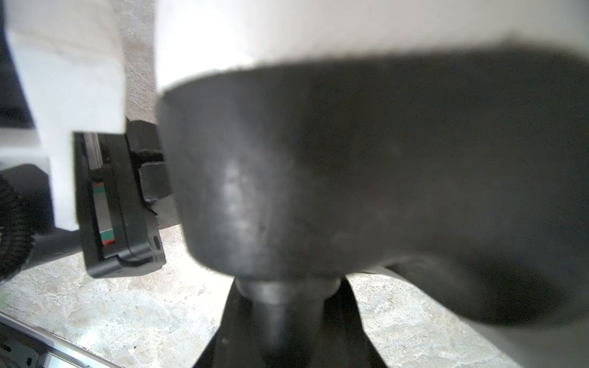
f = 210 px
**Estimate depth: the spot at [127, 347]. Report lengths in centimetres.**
Roughly 26.8 cm.

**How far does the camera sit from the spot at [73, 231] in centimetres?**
Roughly 10.1 cm.

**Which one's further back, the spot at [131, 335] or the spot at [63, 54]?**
The spot at [131, 335].

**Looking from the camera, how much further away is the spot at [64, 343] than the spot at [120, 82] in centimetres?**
Roughly 21.6 cm.

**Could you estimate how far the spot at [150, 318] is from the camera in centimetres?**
Roughly 26.3 cm.

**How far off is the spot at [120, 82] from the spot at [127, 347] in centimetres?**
Roughly 33.8 cm.

